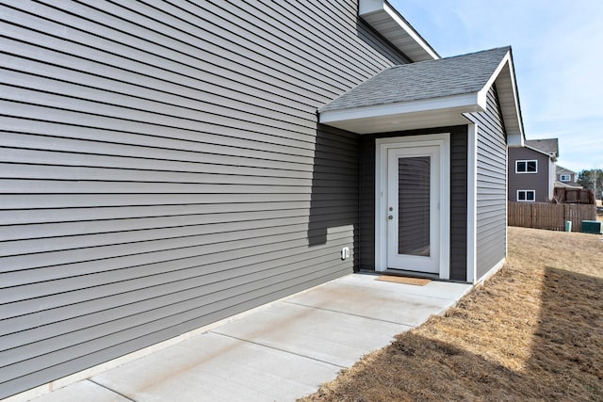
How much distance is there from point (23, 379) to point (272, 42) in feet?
13.0

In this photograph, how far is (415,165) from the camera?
6074mm

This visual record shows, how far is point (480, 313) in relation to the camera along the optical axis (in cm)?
446

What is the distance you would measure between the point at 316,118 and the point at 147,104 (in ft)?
8.92

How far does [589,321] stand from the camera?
4.46m

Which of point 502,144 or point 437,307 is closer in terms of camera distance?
point 437,307

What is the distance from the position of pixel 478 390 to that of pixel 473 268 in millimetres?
3188

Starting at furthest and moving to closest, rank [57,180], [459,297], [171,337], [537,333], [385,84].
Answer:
[385,84]
[459,297]
[537,333]
[171,337]
[57,180]

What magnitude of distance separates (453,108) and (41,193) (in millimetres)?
4209

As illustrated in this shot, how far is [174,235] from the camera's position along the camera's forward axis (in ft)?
11.0

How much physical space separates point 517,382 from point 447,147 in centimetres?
370

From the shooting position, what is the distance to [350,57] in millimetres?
6234

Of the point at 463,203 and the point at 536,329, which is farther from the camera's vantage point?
the point at 463,203

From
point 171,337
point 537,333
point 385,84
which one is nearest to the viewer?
point 171,337

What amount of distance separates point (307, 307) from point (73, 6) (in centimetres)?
357

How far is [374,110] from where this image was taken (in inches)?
197

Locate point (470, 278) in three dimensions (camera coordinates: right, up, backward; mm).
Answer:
(2479, -1133, -5562)

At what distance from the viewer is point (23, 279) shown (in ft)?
7.83

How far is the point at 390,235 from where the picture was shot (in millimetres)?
6285

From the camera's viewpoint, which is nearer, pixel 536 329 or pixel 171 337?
pixel 171 337

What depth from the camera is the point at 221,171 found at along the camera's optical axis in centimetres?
384

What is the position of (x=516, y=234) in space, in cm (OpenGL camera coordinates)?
(777, -122, -1369)

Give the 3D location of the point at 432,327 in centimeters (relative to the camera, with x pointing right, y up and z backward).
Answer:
(132, -127, -381)
